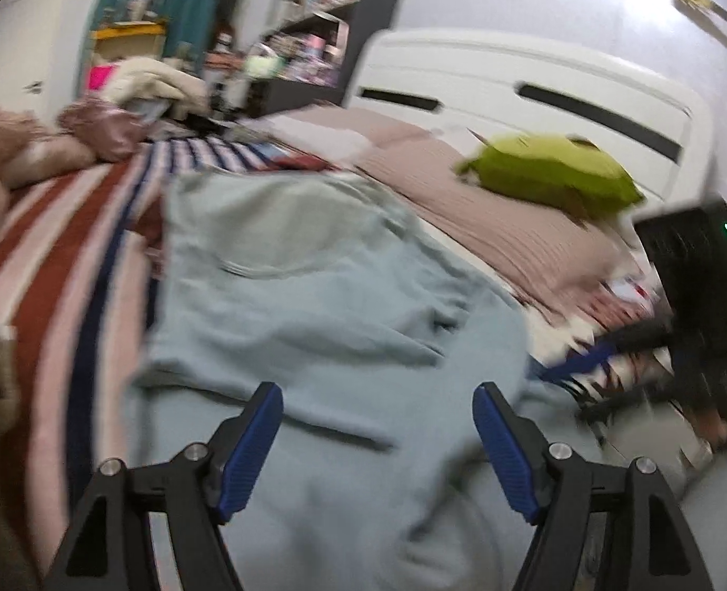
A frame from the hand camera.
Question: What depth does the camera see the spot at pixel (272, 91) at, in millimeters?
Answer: 1204 millimeters

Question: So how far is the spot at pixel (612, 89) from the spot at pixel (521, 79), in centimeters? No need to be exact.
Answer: 29 centimeters

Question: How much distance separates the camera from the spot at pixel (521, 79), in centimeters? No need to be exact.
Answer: 74 centimeters

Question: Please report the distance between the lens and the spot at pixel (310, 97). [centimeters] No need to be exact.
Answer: 131 centimeters

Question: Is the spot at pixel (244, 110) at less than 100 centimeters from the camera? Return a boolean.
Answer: false

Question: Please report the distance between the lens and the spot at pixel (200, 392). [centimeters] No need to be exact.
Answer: 19 centimeters

